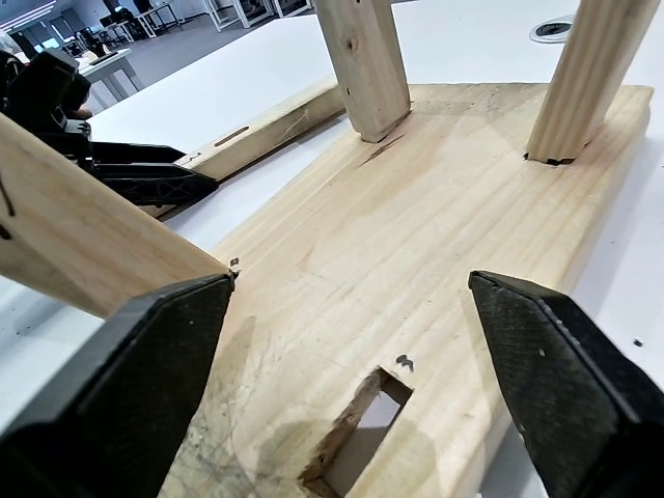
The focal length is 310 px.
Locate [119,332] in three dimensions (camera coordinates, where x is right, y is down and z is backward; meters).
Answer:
(-0.043, 0.013, -0.060)

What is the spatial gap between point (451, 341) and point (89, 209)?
0.410 ft

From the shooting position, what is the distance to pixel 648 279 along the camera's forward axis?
0.349 ft

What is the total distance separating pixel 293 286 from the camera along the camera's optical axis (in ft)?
0.43

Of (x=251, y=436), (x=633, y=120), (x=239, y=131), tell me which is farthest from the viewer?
(x=239, y=131)

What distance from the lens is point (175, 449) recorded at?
0.07 meters

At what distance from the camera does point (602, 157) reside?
0.12 meters

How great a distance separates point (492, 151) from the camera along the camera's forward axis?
0.15 metres

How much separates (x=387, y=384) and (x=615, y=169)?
11.9 cm

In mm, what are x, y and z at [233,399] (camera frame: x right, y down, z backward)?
(-37, 45, -105)

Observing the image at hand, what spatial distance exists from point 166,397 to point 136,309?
0.78 inches

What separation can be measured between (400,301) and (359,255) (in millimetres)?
29

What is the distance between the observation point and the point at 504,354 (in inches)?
3.25

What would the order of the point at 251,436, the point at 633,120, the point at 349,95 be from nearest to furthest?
the point at 251,436 < the point at 633,120 < the point at 349,95

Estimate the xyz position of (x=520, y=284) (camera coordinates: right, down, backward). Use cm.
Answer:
(4.3, 0.5, -7.9)

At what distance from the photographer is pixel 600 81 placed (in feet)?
0.36

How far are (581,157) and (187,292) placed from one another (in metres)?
0.15

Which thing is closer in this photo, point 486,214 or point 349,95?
point 486,214

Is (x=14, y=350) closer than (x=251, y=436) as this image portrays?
No

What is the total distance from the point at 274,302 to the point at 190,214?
0.506 ft

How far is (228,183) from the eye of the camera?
0.835 ft

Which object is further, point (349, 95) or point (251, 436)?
point (349, 95)

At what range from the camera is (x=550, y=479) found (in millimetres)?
63
